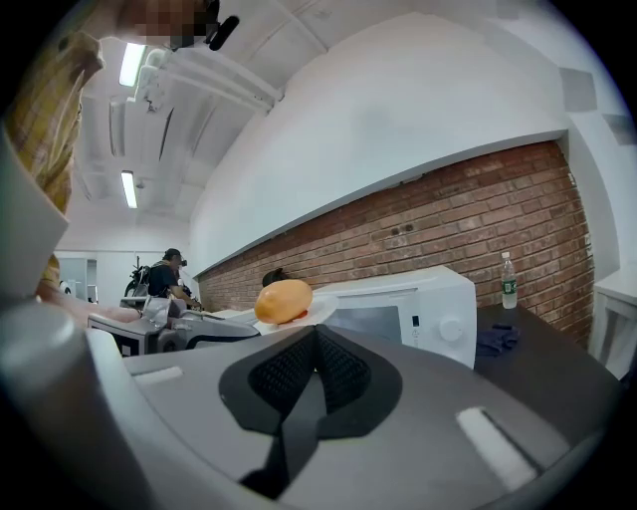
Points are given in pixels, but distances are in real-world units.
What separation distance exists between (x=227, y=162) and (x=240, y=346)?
8.317 feet

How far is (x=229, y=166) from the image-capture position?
171.8 cm

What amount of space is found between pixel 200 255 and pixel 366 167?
10.535 ft

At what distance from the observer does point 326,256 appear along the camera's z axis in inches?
37.40

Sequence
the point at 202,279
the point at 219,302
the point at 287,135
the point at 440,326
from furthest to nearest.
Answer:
1. the point at 202,279
2. the point at 219,302
3. the point at 287,135
4. the point at 440,326

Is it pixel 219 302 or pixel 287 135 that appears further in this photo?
pixel 219 302

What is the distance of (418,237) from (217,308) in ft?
10.007

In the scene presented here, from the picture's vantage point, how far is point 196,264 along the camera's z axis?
281.6 centimetres

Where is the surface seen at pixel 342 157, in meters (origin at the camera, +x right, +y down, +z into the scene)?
(0.130, -0.505, 0.730)

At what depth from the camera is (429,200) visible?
0.602 m

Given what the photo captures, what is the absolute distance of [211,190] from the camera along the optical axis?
2.189 meters

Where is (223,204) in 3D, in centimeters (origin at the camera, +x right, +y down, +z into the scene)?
(-126.0, -61.7, 174.7)

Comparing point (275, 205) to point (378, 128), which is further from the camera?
point (275, 205)

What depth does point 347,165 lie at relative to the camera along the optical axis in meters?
0.714

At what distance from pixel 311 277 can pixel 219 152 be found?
8.224 feet

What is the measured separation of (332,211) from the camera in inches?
36.31

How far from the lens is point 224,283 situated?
2030 mm

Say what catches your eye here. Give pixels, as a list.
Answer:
- white ceiling (298,39)
